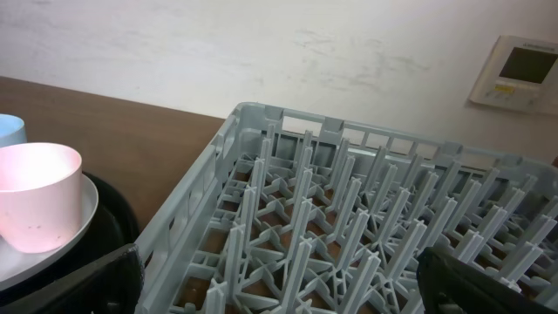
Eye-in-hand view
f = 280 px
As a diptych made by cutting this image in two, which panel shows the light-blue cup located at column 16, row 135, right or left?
left
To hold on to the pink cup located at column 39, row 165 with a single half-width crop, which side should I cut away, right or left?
right
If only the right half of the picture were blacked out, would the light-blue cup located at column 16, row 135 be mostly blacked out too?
no
